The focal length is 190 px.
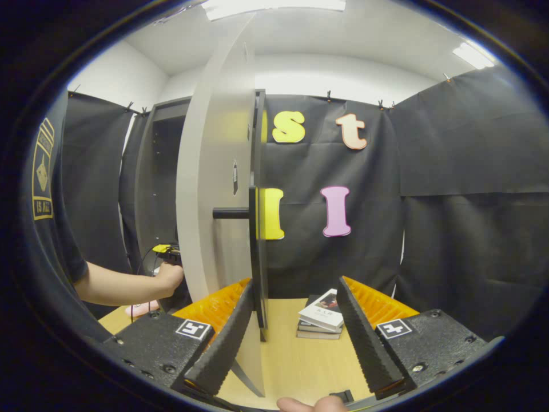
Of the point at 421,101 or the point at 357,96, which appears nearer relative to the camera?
the point at 421,101

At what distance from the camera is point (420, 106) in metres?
0.522

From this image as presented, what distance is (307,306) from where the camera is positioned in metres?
0.523

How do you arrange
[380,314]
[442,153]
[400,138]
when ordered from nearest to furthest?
[380,314] → [442,153] → [400,138]

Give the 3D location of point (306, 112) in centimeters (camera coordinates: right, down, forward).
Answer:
(15.9, -57.1, 85.2)

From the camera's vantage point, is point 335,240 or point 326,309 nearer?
point 326,309

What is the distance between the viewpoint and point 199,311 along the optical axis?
0.077 metres

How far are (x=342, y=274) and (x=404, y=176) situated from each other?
610 mm

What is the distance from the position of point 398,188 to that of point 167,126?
3.158ft

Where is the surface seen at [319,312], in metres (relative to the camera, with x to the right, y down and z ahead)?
(0.136, 0.392, 0.485)

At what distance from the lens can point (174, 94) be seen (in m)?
0.946

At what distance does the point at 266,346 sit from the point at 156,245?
455 mm

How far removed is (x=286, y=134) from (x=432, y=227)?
2.766 feet

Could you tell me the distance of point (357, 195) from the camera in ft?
2.494

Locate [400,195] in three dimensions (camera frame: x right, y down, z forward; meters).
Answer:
(0.598, -0.059, 0.726)

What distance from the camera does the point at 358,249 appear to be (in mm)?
749

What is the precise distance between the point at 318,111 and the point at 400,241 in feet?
2.839

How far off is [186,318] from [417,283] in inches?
36.21

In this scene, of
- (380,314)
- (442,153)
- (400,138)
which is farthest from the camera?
(400,138)

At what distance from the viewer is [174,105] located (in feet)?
1.170

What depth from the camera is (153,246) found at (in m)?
0.401

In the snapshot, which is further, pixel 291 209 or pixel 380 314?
pixel 291 209

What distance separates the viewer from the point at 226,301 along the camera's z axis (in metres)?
0.093
